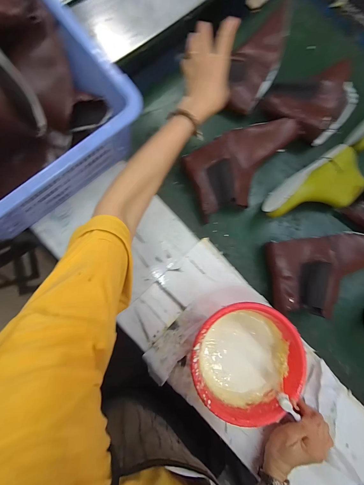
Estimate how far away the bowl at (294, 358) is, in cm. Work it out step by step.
Opposite edges: (248, 302), (248, 427)
True size ≈ 22.7 cm
Apparent size = 427 − 302 = 125 px
Focal length ≈ 220 px
Depth = focal length × true size ÷ apparent size = 220 × 22.7 ÷ 125 = 40.0 cm
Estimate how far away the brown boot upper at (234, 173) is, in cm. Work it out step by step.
Opposite edges: (185, 173), (299, 130)
True size ≈ 28.0 cm
Apparent size = √((299 − 185)² + (173 − 130)²) = 122 px
Depth = focal length × true size ÷ apparent size = 220 × 28.0 ÷ 122 = 50.5 cm
